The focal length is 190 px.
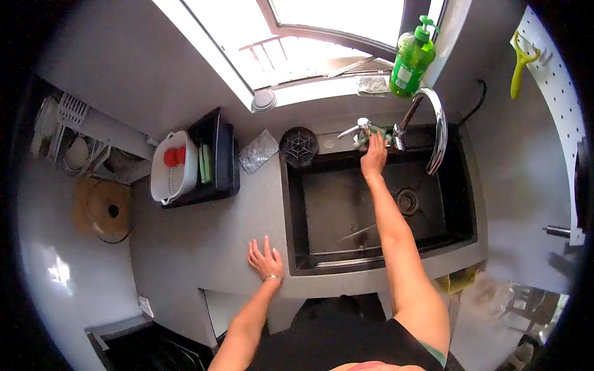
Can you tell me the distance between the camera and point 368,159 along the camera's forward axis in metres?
0.51

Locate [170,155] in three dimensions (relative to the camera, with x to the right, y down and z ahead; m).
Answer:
(-0.444, -0.102, 0.547)

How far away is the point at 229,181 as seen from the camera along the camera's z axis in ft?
1.72

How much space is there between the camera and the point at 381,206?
434mm

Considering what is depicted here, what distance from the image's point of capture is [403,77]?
1.224 feet

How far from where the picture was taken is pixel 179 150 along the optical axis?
0.54 meters

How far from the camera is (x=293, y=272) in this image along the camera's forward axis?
0.55m

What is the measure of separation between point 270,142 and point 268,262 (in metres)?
0.39

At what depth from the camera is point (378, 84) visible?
465 mm

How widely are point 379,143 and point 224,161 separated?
0.46 m

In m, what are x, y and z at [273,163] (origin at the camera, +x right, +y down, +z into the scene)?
(-0.085, -0.072, 0.620)

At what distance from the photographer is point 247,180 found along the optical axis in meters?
0.62

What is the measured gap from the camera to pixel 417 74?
1.130ft

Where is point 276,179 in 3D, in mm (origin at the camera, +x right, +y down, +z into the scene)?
(-71, -20, 604)
